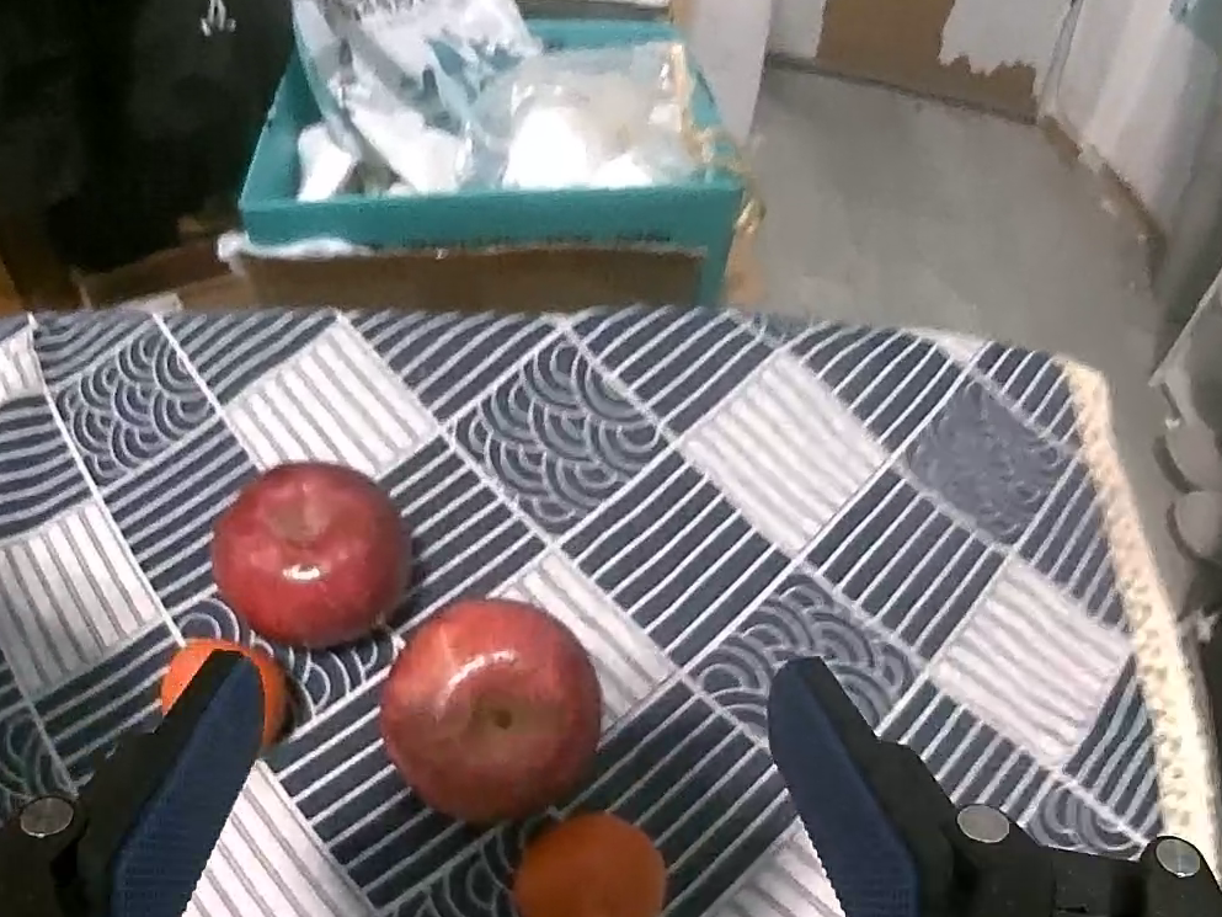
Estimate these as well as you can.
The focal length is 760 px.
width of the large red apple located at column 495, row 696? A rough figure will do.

Close to 69 mm.

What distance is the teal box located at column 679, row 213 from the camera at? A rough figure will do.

About 492 mm from the camera.

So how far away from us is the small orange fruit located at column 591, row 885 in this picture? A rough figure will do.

Roughly 204 mm from the viewpoint.

